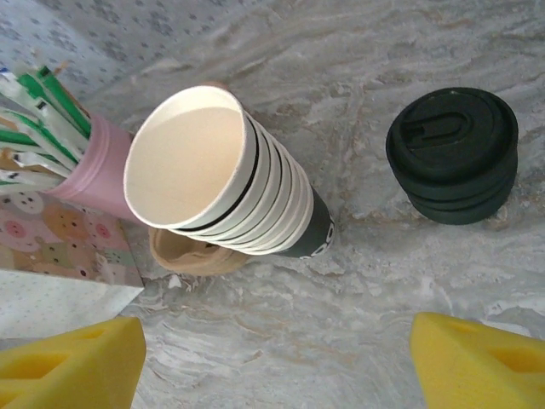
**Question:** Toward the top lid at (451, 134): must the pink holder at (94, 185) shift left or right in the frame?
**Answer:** Right.

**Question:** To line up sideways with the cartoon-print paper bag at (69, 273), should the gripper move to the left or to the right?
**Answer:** Left.

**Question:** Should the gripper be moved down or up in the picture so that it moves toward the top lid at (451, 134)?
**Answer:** Up.

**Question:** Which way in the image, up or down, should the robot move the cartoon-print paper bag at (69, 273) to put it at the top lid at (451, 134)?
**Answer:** Up.

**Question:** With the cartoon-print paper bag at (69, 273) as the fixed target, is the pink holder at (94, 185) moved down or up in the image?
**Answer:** Down.

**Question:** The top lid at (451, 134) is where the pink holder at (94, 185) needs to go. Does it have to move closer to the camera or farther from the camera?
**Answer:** Closer.

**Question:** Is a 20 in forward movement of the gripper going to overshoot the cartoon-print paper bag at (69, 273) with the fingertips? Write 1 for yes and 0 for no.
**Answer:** 1

